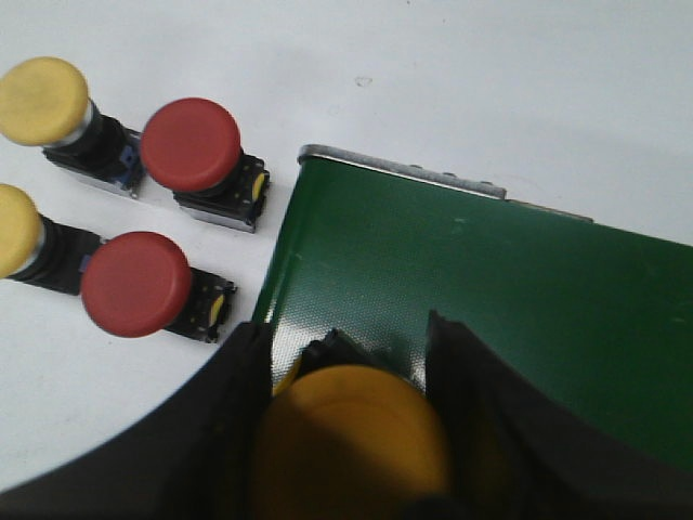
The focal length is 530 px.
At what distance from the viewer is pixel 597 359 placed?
0.596 ft

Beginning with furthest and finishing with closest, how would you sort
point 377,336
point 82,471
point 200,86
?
point 200,86 → point 377,336 → point 82,471

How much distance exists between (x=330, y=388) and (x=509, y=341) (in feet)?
0.33

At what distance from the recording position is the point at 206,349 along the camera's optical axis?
0.25m

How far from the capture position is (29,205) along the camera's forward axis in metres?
0.20

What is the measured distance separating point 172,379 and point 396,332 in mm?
123

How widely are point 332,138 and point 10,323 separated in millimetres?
183

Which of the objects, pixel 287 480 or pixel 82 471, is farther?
pixel 287 480

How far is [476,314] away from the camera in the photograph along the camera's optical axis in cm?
18.7

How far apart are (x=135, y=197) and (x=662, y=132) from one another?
10.67 inches

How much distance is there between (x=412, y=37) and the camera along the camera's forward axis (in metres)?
0.29

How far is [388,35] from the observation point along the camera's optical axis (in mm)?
295

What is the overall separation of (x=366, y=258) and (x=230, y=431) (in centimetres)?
11.2

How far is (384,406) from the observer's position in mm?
101

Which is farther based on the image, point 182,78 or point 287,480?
point 182,78

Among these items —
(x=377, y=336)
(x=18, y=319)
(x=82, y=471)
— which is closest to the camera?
(x=82, y=471)

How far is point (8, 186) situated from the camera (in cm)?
19.8

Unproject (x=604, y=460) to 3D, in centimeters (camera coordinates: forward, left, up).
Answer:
(6.9, -3.3, -2.9)

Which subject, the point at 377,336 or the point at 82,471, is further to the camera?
the point at 377,336

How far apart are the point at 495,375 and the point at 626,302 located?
115 mm

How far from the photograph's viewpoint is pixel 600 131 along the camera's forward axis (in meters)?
0.28

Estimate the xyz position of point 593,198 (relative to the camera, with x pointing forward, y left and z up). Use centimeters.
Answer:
(26.7, -12.3, 1.9)

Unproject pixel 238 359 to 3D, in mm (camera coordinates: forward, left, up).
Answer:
(102, 21, -24)
